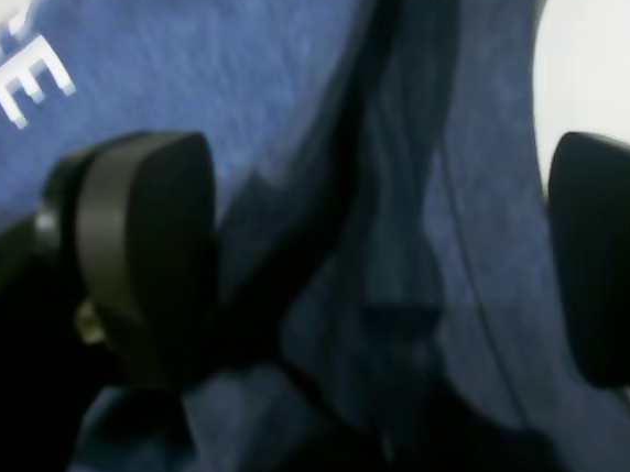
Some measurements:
The camera sees the surface at [101, 22] at a depth of 17.6 cm.
In this photo, of the surface at [486, 271] and the surface at [118, 113], the more distant one is the surface at [118, 113].
The distance between the lens and the surface at [158, 87] is 16.8 cm.
The distance from the camera to the surface at [332, 195] is 12.7 cm.
